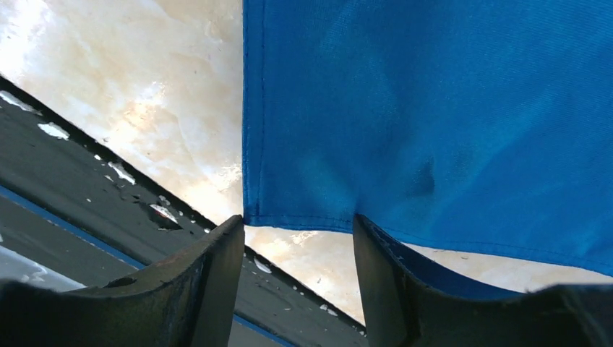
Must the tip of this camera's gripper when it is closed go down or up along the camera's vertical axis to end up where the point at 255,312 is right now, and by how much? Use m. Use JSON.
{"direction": "down", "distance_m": 0.079}

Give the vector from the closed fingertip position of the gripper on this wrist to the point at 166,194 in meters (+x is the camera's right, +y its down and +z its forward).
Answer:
(-0.067, -0.011, 0.009)

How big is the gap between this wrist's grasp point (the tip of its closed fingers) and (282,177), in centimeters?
2.4

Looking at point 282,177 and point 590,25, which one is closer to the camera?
point 590,25

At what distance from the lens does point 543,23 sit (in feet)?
0.306

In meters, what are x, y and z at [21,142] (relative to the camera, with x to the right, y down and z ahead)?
(-0.130, -0.015, 0.141)

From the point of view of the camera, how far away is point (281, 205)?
0.146 metres

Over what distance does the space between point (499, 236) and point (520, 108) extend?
0.236 ft

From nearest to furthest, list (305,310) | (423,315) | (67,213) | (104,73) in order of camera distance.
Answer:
(423,315)
(104,73)
(67,213)
(305,310)

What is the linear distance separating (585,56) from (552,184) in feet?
0.184

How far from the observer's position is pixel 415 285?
0.069m

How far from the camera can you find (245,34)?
10.2 cm

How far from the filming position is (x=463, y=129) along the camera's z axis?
0.118 metres

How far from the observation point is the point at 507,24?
3.72 inches

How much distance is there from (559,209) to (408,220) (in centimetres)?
6.7

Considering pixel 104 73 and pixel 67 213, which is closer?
pixel 104 73

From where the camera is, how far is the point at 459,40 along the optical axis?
0.098m

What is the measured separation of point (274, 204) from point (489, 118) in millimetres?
94

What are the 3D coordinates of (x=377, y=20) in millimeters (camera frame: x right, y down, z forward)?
(22, -48, 97)

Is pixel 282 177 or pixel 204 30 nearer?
pixel 204 30

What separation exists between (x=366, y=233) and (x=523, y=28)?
0.275ft

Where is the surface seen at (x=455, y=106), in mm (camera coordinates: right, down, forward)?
(54, -25, 113)

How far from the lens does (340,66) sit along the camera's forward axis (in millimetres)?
107

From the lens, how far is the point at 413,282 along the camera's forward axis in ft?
0.234

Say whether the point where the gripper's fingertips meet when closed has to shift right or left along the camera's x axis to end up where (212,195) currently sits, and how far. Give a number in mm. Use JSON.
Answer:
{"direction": "left", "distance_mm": 43}

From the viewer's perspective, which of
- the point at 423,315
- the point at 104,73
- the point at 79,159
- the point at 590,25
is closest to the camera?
the point at 423,315

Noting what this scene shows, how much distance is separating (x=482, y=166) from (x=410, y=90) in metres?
0.047
